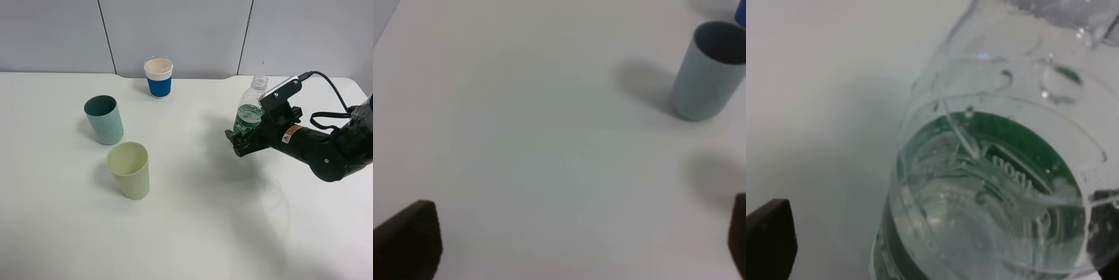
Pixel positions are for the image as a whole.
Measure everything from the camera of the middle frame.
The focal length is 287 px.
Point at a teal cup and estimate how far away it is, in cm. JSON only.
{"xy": [708, 76], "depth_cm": 30.3}
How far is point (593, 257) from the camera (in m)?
0.266
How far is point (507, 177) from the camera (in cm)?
31.6
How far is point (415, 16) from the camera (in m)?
0.474
